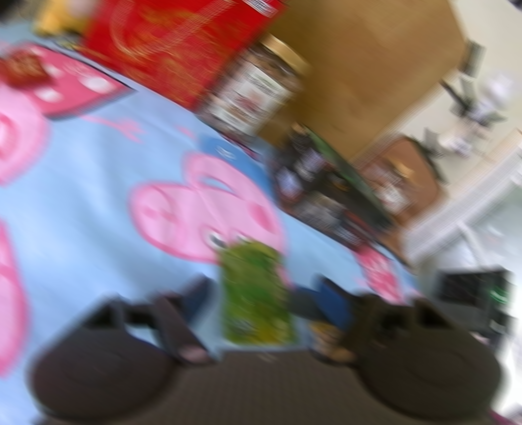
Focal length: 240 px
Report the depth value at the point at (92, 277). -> 102 millimetres
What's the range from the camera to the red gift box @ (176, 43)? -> 215 millimetres
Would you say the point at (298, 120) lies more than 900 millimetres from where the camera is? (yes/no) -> no
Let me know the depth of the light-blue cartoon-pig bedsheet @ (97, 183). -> 134 millimetres
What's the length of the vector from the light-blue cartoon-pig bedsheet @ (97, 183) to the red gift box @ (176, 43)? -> 206 millimetres
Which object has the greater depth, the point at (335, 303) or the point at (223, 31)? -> the point at (223, 31)
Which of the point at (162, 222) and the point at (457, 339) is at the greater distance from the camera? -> the point at (162, 222)
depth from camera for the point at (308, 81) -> 396 millimetres
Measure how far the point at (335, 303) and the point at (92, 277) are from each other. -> 126 millimetres
